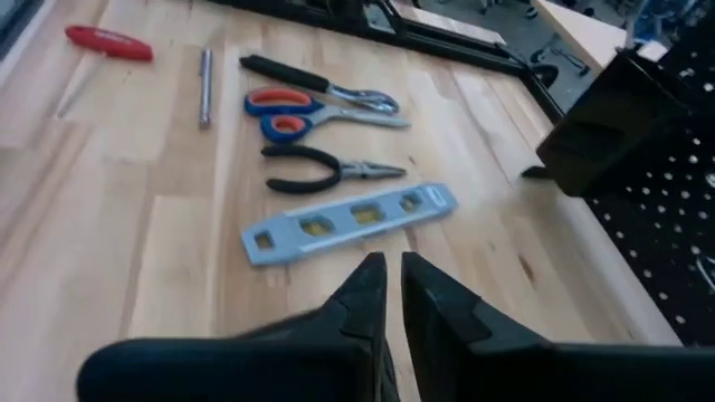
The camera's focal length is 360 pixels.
the scissors at (286, 107) forward offset from fingertips along the gripper's axis - 31 cm
required lateral move for the scissors at (286, 107) - Left
remaining stroke from the fingertips to the black-handled pliers at (361, 169) - 27 cm
